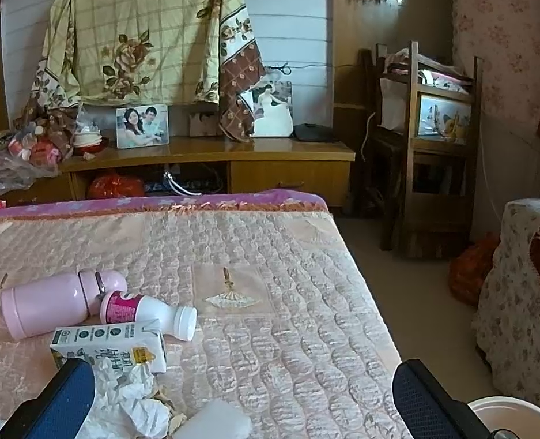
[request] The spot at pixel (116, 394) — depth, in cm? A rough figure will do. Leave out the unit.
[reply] 23
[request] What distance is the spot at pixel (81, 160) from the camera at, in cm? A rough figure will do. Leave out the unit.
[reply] 140
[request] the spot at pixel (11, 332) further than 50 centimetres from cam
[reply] nope
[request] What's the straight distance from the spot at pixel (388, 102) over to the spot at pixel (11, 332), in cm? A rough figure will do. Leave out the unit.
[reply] 162
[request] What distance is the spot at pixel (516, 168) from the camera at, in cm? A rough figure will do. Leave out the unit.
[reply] 133
